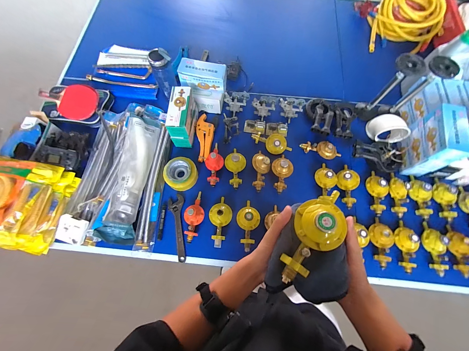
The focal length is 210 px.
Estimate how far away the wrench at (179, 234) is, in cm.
76.8
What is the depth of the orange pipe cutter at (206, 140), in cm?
88.3
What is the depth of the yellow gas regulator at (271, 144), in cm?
86.3
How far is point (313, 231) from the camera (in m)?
0.31
